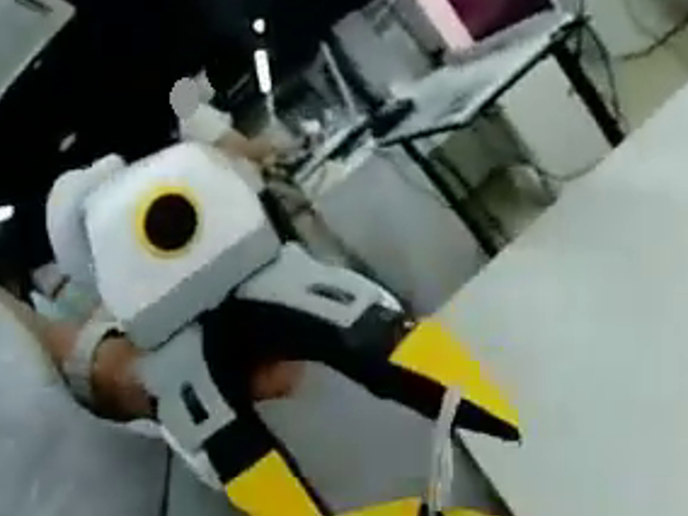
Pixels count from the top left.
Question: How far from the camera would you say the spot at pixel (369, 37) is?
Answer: Roughly 4.95 m.

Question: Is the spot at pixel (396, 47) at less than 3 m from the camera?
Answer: No.

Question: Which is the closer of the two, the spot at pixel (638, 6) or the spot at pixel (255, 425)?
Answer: The spot at pixel (255, 425).

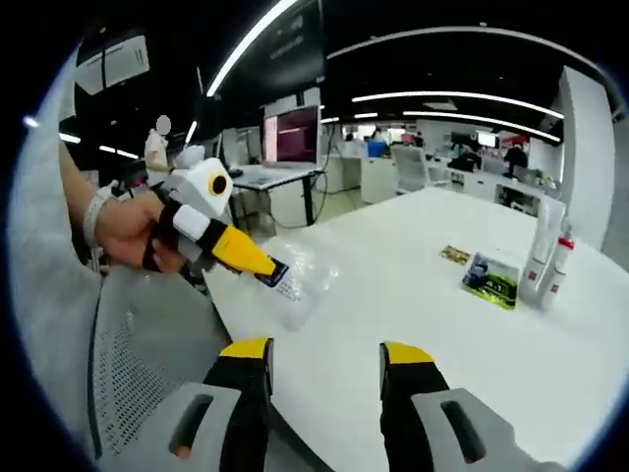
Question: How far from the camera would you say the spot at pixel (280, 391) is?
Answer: Roughly 0.18 m.

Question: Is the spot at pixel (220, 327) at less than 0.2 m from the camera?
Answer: No.

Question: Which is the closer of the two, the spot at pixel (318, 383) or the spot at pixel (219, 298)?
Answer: The spot at pixel (318, 383).

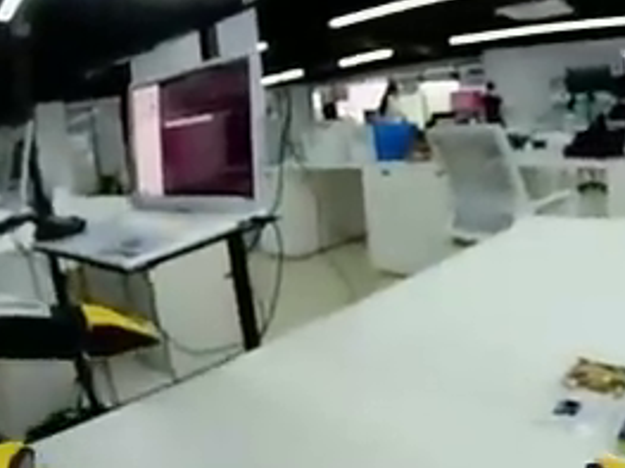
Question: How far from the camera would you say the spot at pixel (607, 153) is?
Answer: Roughly 2.28 m.

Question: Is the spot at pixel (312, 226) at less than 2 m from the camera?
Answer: No.

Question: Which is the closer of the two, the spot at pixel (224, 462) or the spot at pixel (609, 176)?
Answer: The spot at pixel (224, 462).

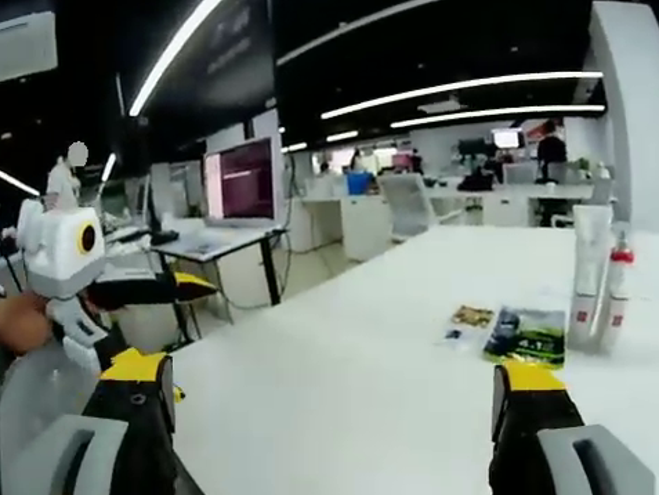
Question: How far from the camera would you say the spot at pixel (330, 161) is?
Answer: Roughly 5.26 m.

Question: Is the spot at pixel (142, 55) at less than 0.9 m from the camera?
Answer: No.

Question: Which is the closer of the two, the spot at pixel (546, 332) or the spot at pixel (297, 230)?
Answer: The spot at pixel (546, 332).

